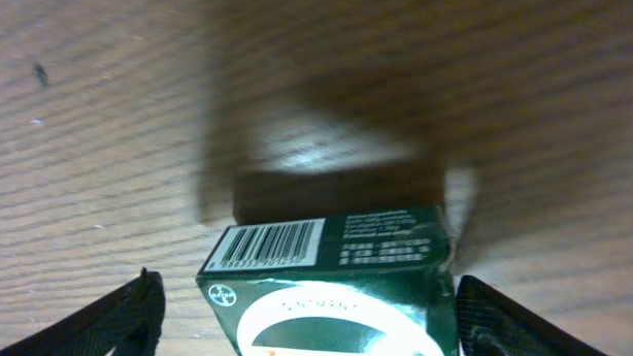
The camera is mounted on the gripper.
Which object has the greater depth, pixel column 182, row 98 or pixel column 125, row 273? Reply in plain English.
Pixel column 125, row 273 is the farther one.
Please report the distance between the lens and pixel column 93, row 136. Reply in plain English.
4.0 inches.
Can you tell how far pixel column 533, row 270 is from the camera? Reply in plain English.
3.8 inches.
Does pixel column 412, row 176 fall at a range of less than 2 inches from the camera?
no
Give an estimate of the distance between pixel column 60, row 243 and pixel column 79, row 171. Reply in plain English.
I get 1.5 inches.
Report the depth value at pixel column 79, row 171. Reply in plain English.
Close to 4.3 inches.
